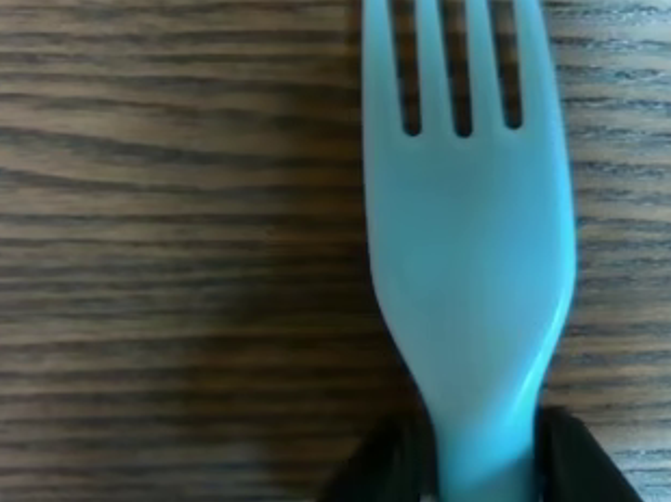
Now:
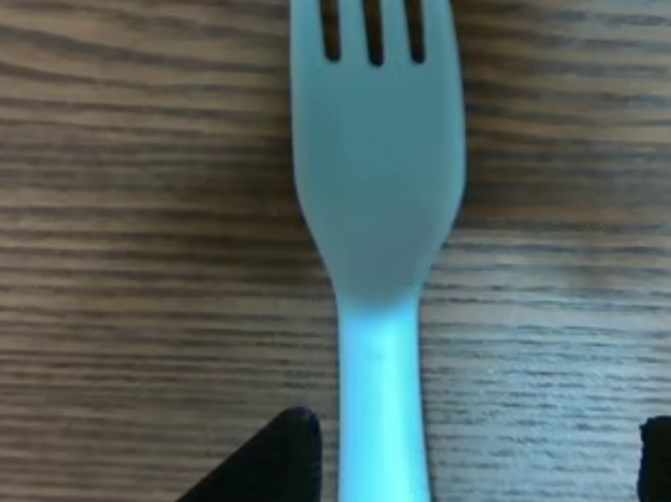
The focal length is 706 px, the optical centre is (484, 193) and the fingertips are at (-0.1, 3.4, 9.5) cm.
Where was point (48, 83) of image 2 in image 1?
[83, 194]
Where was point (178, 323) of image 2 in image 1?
[233, 476]
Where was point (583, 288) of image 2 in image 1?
out of view
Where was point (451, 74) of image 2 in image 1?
[555, 136]
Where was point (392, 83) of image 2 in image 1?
[484, 153]
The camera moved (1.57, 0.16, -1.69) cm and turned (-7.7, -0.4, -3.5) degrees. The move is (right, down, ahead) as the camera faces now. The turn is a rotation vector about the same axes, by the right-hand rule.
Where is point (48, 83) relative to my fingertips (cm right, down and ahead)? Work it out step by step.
Same point in image 1: (83, 194)
Lens distortion: small
With the camera's turn undone = (83, 194) rotated by (7.7, 0.4, 3.5) degrees = (89, 74)
Disparity in x = 89 - 48 = 41 px
Pixels from centre = 89 - 484 = -395 px
Depth = (focal length × move right - pixels from centre × move ahead) / disparity = (706 × 1.57 - (-395) × (-1.69)) / 41 = (1108.42 - 667.55) / 41 = 440.87 / 41 = 10.8 cm
Right of the camera = (x - centre x) × depth / focal length = (48 - 484) × 10.8 / 706 = -6.7 cm
Down from the camera = (y - centre y) × depth / focal length = (83 - 193) × 10.8 / 706 = -1.7 cm
Offset = (right, down, depth) - fingertips = (-6.7, -1.7, 10.8) - (-0.1, 3.4, 9.5) = (-6.6, -5.1, 1.3) cm
If I closed now, would that point be between the fingertips? no
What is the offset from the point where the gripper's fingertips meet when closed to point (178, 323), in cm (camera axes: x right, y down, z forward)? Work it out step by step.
Same point in image 1: (233, 476)
Lens distortion: small
With the camera's turn undone = (233, 476) rotated by (7.7, 0.4, 3.5) degrees = (236, 356)
Disparity in x = 236 - 178 = 58 px
Pixels from centre = 236 - 484 = -248 px
Depth = (focal length × move right - pixels from centre × move ahead) / disparity = (706 × 1.57 - (-248) × (-1.69)) / 58 = (1108.42 - 419.12) / 58 = 689.3 / 58 = 11.9 cm
Right of the camera = (x - centre x) × depth / focal length = (178 - 484) × 11.9 / 706 = -5.2 cm
Down from the camera = (y - centre y) × depth / focal length = (323 - 193) × 11.9 / 706 = 2.2 cm
Offset = (right, down, depth) - fingertips = (-5.2, 2.2, 11.9) - (-0.1, 3.4, 9.5) = (-5.1, -1.2, 2.4) cm
If I closed now, would that point be between the fingertips? no
